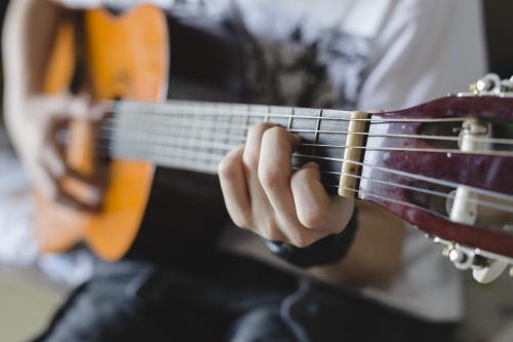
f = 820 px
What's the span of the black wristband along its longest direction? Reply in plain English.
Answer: Physically, the black wristband is about 7.8 centimetres in length.
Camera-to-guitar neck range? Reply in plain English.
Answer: From the look of it, the guitar neck is 80.1 centimetres from the camera.
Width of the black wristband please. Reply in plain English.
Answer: Side to side, the width of the black wristband is about 2.2 centimetres.
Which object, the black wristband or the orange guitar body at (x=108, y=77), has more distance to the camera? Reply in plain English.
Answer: In terms of distance to the camera, between the black wristband and the orange guitar body at (x=108, y=77) the larger belongs to the orange guitar body.
